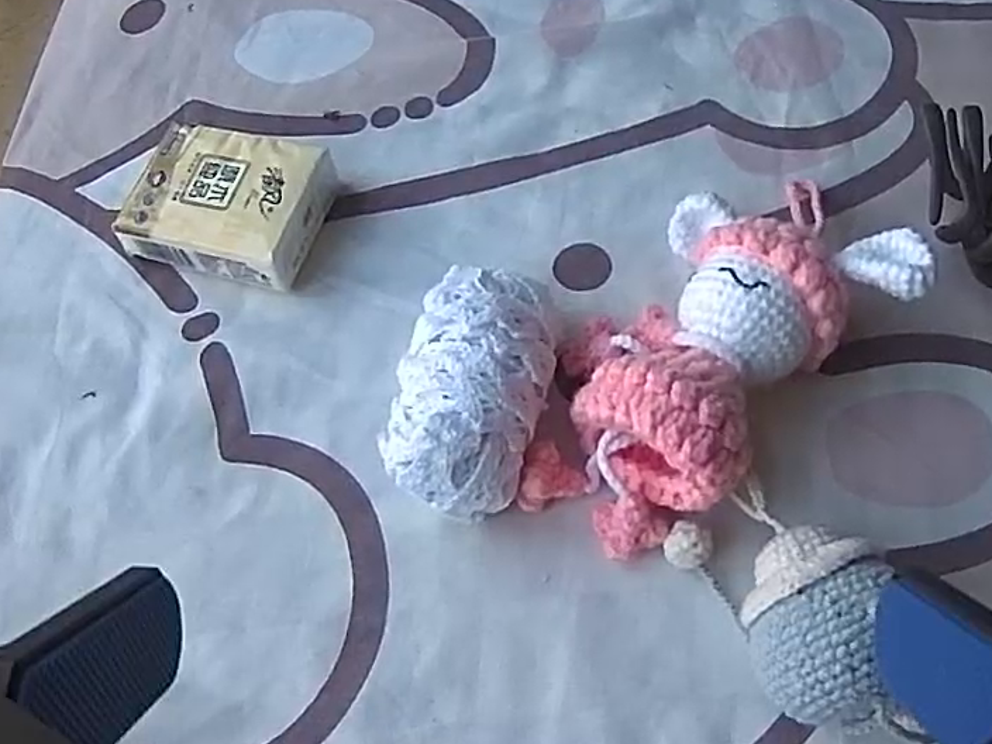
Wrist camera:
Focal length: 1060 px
If the white yarn ball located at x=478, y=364 were packed so it is in the same image column as the pink crochet doll, would that mean pushing it right? Return JSON.
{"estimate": "yes"}
Counting pixel columns from the left edge, does the pink crochet doll sit in a lower-numbered column than the white yarn ball? Return JSON.
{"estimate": "no"}
